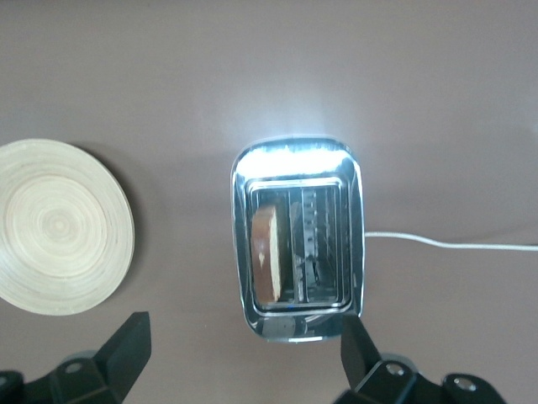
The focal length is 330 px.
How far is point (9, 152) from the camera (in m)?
0.543
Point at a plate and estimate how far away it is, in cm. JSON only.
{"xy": [68, 226], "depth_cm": 58.0}
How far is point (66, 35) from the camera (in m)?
0.537
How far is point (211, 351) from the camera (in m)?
0.607
